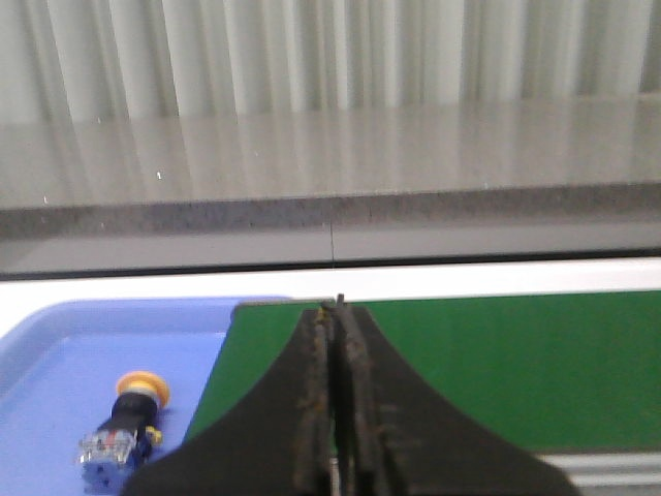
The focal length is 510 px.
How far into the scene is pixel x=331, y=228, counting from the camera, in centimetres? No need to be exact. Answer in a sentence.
In this image, the depth of pixel x=331, y=228 is roughly 57 cm.
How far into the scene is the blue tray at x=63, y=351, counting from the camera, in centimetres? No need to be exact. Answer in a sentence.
In this image, the depth of the blue tray at x=63, y=351 is roughly 45 cm.
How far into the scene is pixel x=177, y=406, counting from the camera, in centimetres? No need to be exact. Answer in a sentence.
In this image, the depth of pixel x=177, y=406 is roughly 38 cm.
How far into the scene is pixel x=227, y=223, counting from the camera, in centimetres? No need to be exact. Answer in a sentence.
In this image, the depth of pixel x=227, y=223 is roughly 56 cm.
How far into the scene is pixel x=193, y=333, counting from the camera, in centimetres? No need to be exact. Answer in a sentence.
In this image, the depth of pixel x=193, y=333 is roughly 47 cm.
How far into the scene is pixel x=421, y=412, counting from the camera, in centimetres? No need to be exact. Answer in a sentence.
In this image, the depth of pixel x=421, y=412 is roughly 7 cm.
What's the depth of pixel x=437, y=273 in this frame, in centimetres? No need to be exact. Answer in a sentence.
In this image, the depth of pixel x=437, y=273 is roughly 54 cm.
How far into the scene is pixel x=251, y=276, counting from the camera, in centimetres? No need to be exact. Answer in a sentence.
The distance between the camera and pixel x=251, y=276 comes out to 57 cm.
